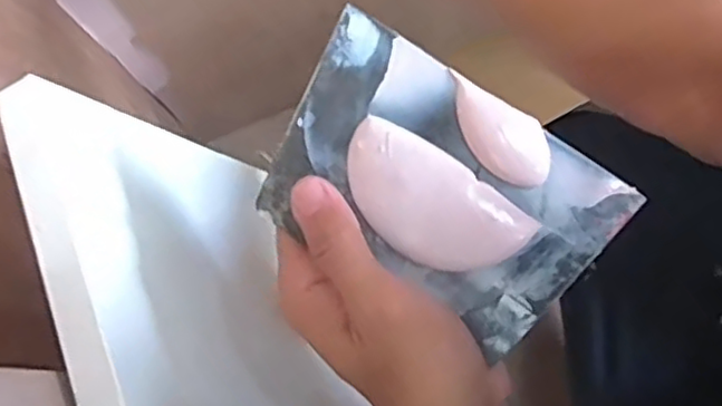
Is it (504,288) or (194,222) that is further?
(194,222)

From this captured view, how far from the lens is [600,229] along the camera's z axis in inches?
11.46

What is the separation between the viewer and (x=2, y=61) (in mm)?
479

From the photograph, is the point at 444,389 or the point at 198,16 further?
the point at 198,16

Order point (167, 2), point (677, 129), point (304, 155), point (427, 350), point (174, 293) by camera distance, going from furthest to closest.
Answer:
1. point (167, 2)
2. point (677, 129)
3. point (174, 293)
4. point (304, 155)
5. point (427, 350)

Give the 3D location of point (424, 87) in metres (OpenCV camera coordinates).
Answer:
(0.026, -0.047, 0.295)

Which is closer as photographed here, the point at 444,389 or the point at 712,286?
the point at 444,389

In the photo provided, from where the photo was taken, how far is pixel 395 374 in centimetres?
26.9

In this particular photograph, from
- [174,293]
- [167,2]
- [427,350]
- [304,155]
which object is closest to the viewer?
[427,350]

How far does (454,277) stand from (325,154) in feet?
0.241

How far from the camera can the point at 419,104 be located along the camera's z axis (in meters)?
0.296

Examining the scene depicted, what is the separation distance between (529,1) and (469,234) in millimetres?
176

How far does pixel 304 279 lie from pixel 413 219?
0.050 meters

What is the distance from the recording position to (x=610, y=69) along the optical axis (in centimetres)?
39.4

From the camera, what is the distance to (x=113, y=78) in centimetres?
69.9

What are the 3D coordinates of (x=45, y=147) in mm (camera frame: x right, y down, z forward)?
(-130, -23, 319)

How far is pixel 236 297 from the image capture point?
1.293 feet

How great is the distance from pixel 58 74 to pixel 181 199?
0.811ft

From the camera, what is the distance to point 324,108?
0.993 feet

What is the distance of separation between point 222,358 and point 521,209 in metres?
0.158

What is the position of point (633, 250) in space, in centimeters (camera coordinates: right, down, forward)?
(21.4, 3.7, 56.2)

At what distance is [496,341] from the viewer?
300mm

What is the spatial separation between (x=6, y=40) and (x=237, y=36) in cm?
30.7
